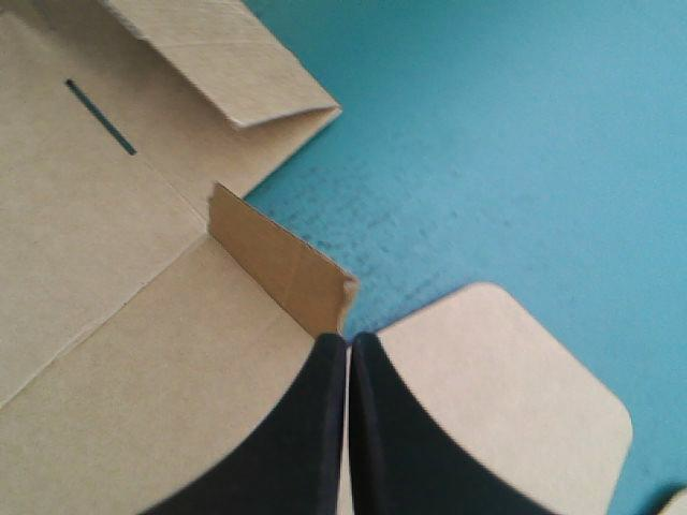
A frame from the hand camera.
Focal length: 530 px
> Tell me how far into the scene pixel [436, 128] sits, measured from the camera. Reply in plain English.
The depth of pixel [436, 128] is 324 mm.
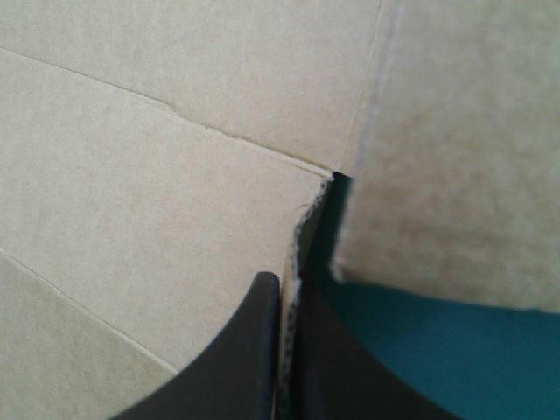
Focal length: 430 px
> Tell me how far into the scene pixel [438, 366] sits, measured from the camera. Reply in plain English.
The depth of pixel [438, 366] is 147 mm.
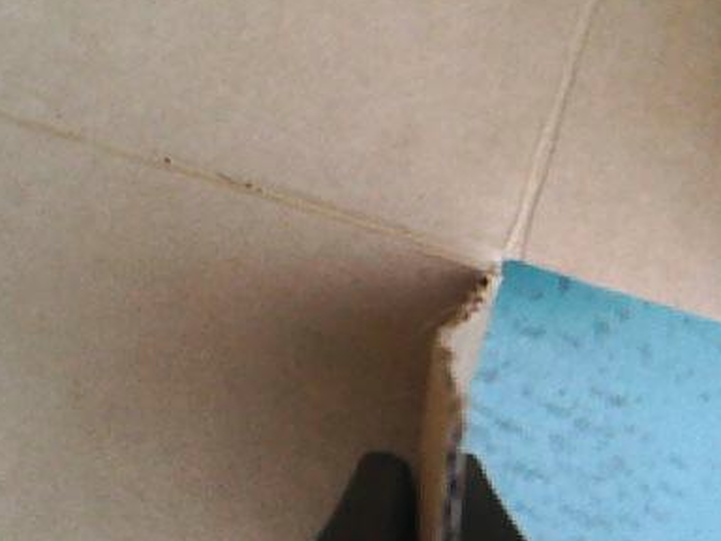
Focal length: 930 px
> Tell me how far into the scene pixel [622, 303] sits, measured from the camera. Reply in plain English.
The depth of pixel [622, 303] is 221 mm.
